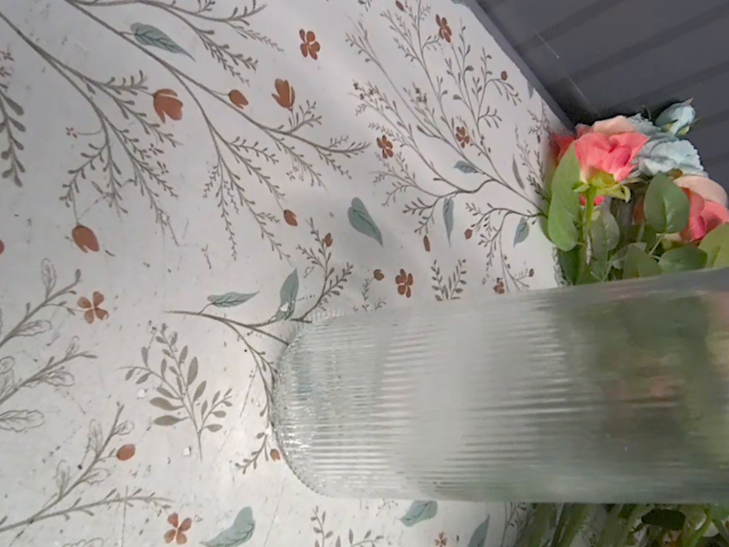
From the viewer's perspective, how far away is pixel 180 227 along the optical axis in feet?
0.843

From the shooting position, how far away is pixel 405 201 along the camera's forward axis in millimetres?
380

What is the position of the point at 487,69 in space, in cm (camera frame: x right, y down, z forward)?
(9.2, -14.7, 48.1)

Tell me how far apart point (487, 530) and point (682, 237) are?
0.294m

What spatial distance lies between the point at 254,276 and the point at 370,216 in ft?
0.317

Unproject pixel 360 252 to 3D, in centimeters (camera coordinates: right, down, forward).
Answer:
(-0.4, -1.0, 34.1)

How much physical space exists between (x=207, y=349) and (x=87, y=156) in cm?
9.2

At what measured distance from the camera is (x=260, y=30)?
31.6cm

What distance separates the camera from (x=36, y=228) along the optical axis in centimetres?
21.1

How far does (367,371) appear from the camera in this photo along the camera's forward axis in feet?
0.797

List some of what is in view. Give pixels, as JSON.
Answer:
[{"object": "clear ribbed glass vase", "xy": [568, 397]}]

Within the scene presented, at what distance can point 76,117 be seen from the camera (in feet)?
0.757

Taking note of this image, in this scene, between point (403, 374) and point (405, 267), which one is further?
point (405, 267)

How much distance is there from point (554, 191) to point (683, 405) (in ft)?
1.174

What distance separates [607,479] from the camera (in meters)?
0.193

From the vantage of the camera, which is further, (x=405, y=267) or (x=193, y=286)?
(x=405, y=267)

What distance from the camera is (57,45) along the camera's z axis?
23.0 centimetres

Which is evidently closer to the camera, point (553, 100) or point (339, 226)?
point (339, 226)
